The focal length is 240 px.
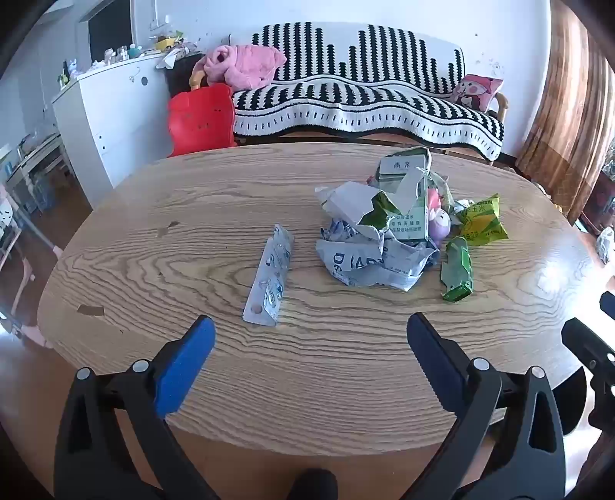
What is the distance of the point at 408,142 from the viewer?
939mm

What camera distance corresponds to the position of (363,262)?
20.5cm

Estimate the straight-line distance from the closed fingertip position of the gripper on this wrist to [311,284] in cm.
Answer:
11.1

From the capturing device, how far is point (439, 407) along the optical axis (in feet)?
0.477

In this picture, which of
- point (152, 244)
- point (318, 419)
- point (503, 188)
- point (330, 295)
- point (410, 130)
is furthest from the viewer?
point (410, 130)

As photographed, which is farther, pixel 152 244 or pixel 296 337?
pixel 152 244

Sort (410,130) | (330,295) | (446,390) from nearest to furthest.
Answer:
(446,390), (330,295), (410,130)

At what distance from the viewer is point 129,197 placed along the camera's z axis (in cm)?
39.1

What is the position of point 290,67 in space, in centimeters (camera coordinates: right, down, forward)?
(-10.7, -112.9, 114.0)

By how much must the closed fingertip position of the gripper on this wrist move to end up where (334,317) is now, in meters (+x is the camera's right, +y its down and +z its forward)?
(0.026, 0.029, 0.084)

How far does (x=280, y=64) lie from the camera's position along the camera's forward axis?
1.103 meters

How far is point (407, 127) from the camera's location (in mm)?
885

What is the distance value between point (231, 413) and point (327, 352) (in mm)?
100

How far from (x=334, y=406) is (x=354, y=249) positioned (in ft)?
0.452

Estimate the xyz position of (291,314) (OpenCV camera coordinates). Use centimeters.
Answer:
(-1.6, 6.1, 21.9)

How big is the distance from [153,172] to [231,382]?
20.21 inches

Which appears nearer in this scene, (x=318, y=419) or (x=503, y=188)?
(x=318, y=419)

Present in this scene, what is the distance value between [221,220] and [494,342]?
1.233ft

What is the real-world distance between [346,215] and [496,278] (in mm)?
221

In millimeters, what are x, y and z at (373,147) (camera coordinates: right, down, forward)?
(146, -228, 481)

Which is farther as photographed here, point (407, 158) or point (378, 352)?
point (407, 158)

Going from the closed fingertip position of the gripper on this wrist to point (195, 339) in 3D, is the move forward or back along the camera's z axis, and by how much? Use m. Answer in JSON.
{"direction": "back", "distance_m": 0.041}

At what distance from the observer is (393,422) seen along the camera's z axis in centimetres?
14.3

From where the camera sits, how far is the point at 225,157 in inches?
18.40

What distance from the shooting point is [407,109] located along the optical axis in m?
0.841

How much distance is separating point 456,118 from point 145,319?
4.190 ft

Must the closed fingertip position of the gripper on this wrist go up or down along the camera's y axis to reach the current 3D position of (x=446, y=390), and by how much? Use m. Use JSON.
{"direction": "down", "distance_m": 0.018}
